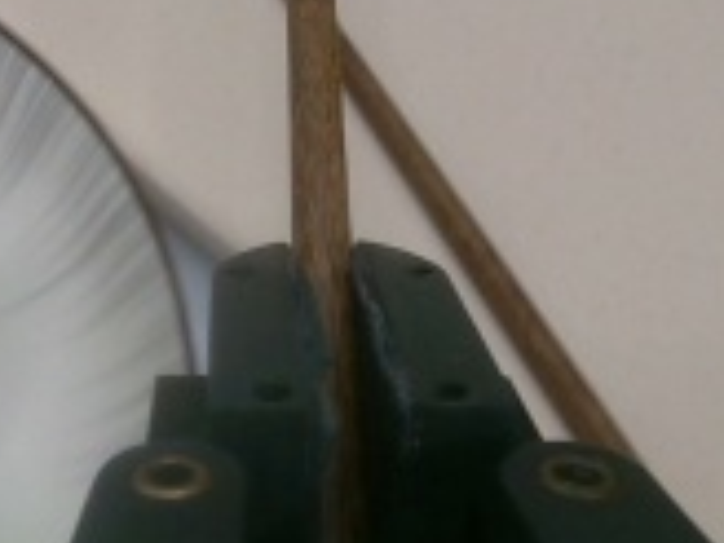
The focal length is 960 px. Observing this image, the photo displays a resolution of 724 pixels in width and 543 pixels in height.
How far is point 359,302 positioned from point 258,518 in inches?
1.07

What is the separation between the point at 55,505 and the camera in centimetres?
13.6

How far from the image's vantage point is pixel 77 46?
0.19 meters

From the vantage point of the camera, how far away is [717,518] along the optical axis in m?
0.19

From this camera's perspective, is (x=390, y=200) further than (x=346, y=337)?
Yes

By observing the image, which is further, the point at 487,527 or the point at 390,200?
the point at 390,200

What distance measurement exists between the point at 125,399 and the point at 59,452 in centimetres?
1.4

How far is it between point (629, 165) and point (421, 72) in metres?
0.05

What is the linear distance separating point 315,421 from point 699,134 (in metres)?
0.19

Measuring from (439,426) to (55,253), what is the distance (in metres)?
0.09

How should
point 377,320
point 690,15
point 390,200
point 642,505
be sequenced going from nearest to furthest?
point 642,505 < point 377,320 < point 390,200 < point 690,15

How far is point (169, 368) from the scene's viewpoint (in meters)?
0.13

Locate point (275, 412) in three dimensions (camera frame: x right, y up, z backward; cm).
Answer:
(-0.7, -1.1, -7.8)

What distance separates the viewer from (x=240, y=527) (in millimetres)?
66

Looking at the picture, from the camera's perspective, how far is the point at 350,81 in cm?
21.4

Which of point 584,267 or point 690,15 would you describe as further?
point 690,15

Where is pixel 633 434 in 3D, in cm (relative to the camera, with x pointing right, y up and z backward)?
(5.1, -3.1, -19.2)

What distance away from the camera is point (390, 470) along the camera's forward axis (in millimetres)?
82

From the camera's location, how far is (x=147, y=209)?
14.4 cm

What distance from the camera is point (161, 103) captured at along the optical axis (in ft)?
0.64

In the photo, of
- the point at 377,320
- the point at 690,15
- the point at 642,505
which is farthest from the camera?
the point at 690,15

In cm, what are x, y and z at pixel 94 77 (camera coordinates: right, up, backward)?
(-5.5, 4.0, -19.1)

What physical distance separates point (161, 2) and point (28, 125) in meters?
0.07
